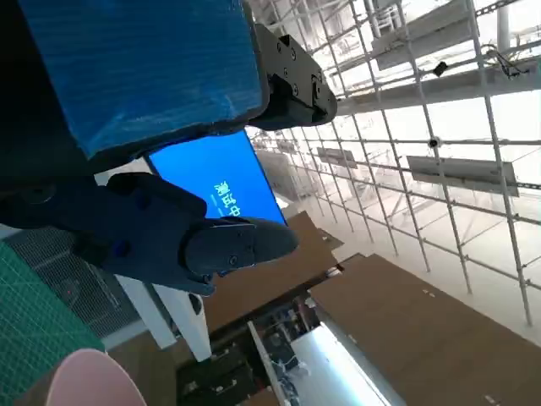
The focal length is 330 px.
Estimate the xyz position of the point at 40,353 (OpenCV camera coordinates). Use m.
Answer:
(-0.279, 0.181, 0.400)

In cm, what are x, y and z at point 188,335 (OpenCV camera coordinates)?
(-27.5, 44.0, 111.6)

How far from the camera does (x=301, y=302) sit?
313.0 centimetres

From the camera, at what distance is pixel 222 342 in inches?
116.06

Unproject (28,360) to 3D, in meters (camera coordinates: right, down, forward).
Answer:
(-0.275, 0.177, 0.374)

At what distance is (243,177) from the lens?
3.350 ft

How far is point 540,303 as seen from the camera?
2.504 meters

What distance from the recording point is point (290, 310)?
311.7cm

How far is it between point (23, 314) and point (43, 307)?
4.9 cm

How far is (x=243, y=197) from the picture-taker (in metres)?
1.026

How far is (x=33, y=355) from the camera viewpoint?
386 millimetres

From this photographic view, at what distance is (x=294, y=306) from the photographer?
10.263 feet

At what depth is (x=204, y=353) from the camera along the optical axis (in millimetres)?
1142
